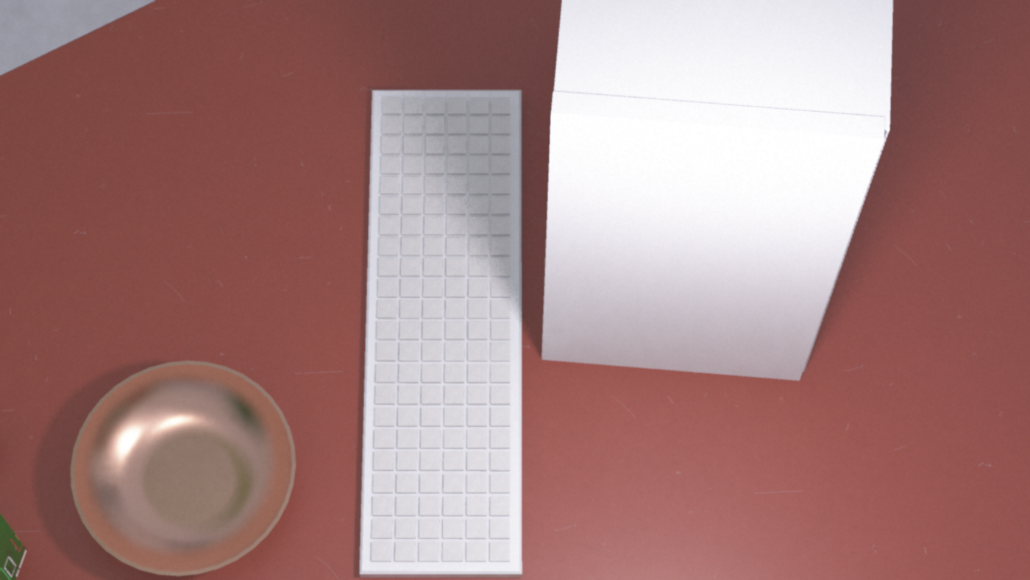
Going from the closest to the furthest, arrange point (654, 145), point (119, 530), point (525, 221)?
point (654, 145) → point (119, 530) → point (525, 221)

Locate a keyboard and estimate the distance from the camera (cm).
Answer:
[444, 336], 189.2 cm

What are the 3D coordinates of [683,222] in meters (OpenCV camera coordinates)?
(0.120, -0.048, 1.616)

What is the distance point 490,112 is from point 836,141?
54.9cm

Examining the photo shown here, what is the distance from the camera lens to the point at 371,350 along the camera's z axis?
188.7cm

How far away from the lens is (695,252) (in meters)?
1.66

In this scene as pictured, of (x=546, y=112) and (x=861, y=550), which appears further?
(x=546, y=112)

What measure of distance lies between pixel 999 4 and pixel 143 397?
830 mm

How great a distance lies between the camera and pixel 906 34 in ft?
6.62

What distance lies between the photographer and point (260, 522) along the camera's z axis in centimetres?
182.3

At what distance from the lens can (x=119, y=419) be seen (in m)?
1.86

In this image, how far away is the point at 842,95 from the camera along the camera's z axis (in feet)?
4.85

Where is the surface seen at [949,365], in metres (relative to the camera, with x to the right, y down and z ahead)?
(0.364, 0.063, 1.898)

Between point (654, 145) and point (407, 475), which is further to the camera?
point (407, 475)

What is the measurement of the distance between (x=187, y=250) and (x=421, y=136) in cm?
22.4

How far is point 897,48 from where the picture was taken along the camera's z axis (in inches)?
79.16

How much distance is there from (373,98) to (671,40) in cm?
53.2

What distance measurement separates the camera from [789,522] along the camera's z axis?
184.6 cm
